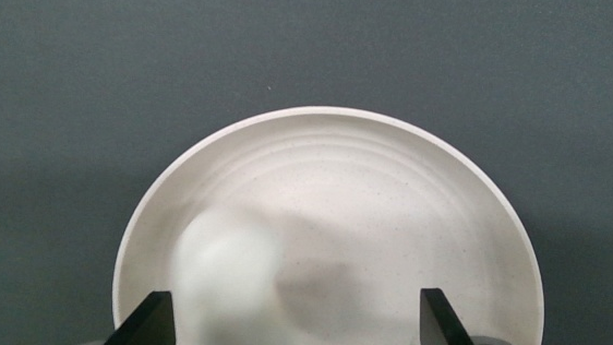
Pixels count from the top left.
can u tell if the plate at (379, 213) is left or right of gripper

right

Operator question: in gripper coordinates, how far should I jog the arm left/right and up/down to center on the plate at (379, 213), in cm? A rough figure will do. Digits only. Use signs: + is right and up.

(4, 3)

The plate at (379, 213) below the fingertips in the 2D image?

no

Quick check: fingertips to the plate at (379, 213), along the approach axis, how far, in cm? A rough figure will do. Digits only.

4

